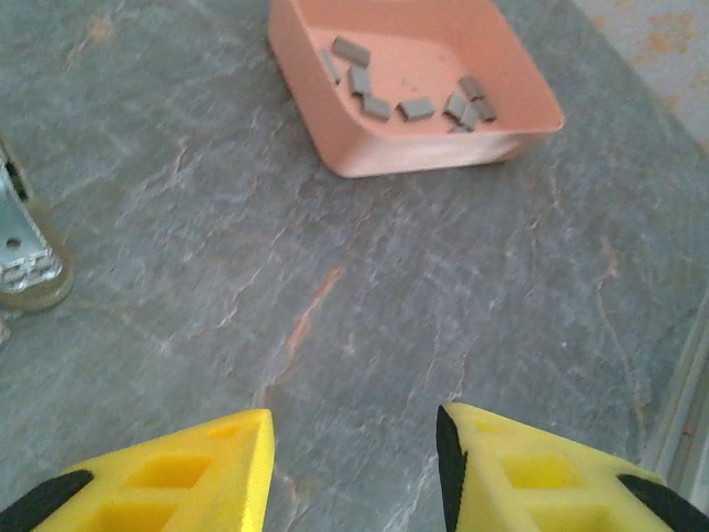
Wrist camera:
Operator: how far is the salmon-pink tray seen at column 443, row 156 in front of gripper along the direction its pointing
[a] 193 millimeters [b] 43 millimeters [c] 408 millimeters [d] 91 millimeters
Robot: a
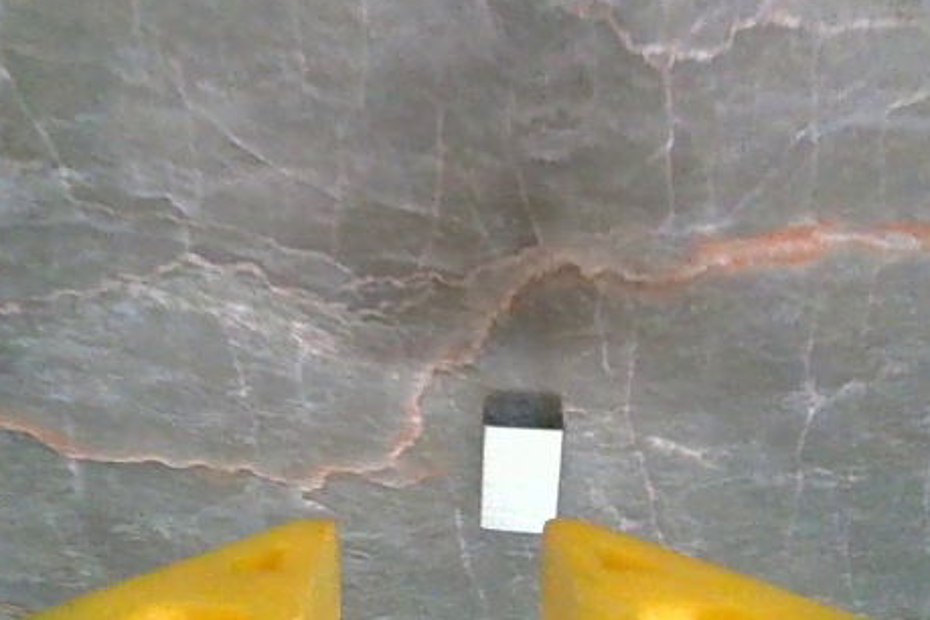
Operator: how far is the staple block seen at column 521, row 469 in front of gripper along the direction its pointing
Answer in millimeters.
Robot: 27 millimeters
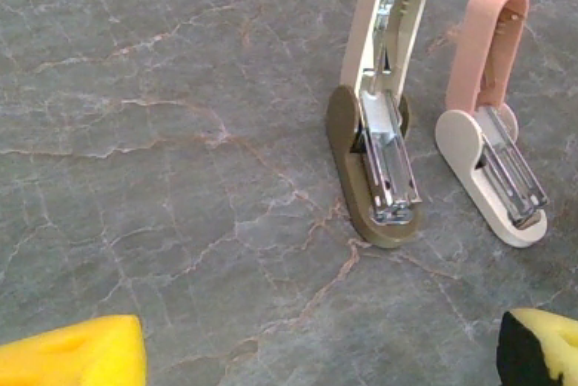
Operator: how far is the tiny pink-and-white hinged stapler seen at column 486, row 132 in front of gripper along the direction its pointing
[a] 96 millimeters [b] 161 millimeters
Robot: b
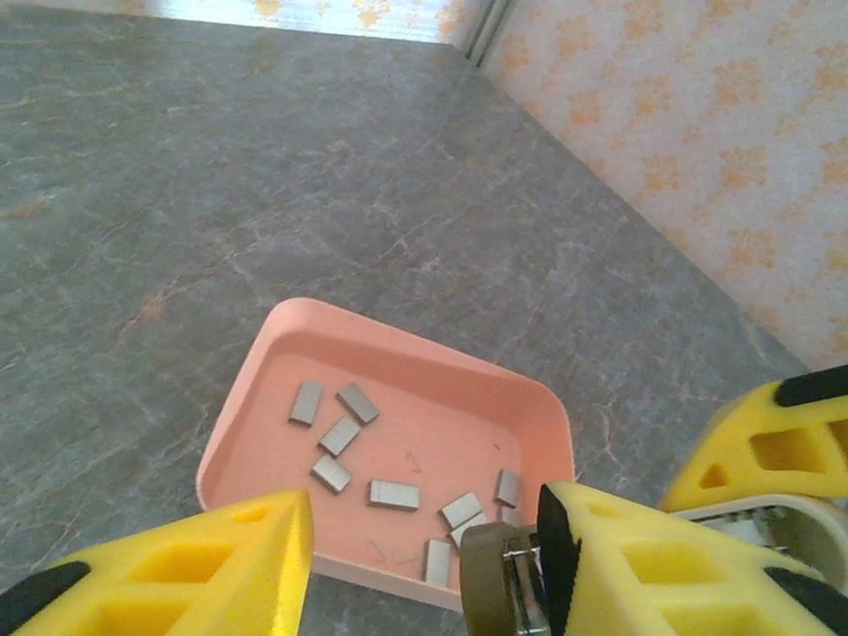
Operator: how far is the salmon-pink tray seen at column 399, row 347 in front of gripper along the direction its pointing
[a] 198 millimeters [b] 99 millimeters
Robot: a
